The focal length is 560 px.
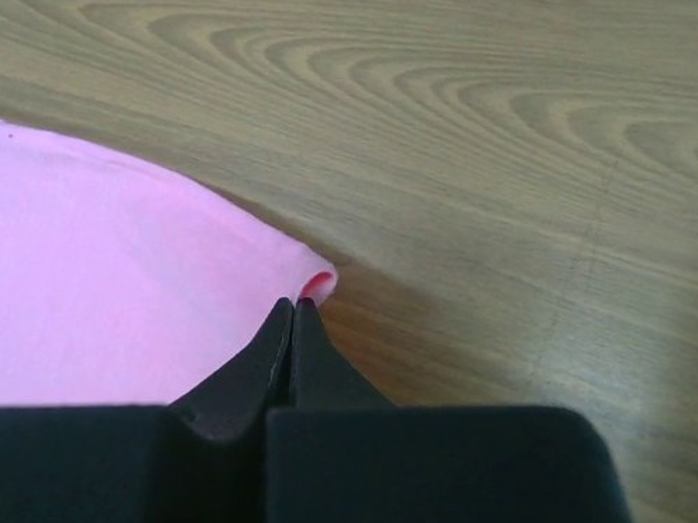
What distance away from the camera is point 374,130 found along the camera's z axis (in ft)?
0.75

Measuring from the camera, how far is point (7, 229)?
0.850 ft

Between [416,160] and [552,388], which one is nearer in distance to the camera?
[552,388]

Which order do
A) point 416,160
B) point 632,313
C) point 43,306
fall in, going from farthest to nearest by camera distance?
point 43,306
point 416,160
point 632,313

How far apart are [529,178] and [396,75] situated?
69 mm

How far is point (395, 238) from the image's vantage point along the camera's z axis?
22.0 centimetres

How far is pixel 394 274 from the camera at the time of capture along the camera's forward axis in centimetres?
21.8

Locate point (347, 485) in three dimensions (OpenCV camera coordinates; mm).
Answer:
(0, 12, 31)

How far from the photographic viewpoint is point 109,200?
24.9 cm

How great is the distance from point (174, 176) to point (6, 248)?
0.305 ft

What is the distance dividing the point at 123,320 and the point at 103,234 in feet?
0.14

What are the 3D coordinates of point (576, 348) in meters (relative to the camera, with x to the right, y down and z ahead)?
(0.079, 0.030, 0.200)

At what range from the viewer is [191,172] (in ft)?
0.80

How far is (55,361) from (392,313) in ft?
0.49

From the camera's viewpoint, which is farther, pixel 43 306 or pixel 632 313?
pixel 43 306

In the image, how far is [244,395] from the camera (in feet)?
0.28

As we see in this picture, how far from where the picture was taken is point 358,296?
0.22 meters

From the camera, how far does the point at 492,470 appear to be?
32 millimetres

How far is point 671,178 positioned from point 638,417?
8.4cm

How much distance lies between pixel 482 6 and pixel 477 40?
0.60 inches

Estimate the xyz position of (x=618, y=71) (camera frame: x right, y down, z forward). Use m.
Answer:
(0.101, -0.071, 0.211)

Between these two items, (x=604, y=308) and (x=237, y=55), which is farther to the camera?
(x=237, y=55)

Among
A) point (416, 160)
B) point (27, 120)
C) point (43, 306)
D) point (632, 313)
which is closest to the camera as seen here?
point (632, 313)
